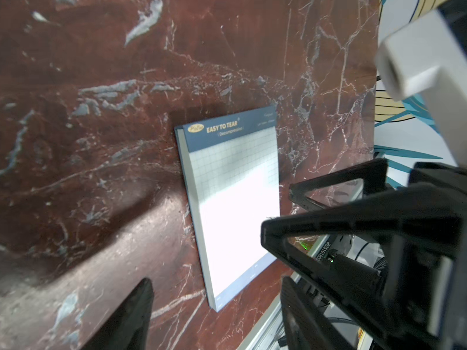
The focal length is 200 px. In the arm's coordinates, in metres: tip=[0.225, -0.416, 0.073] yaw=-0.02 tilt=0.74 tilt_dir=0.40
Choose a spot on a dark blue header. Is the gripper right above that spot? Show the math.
Dark blue header: pixel (207, 133)
Where the gripper would land: (164, 239)
Gap right in the picture ≈ 0.028 m
Gap up in the picture ≈ 0.068 m
Picture right, in the arm's axes = (cos(yaw), sin(yaw)) = (cos(-0.02), sin(-0.02)) = (1.000, -0.020)
Picture up, in the arm's axes = (-sin(yaw), cos(yaw)) = (0.020, 1.000)
Move = gap right * picture right + gap up * picture up = 0.028 * (1.000, -0.020) + 0.068 * (0.020, 1.000) = (0.029, 0.067) m
New position = tip + move = (0.225, -0.416) + (0.029, 0.067) = (0.254, -0.349) m
Distance to move = sqrt(0.029^2 + 0.067^2) = 0.073 m
Lined up (within 0.02 m)? 0.073 >= 0.02, so no
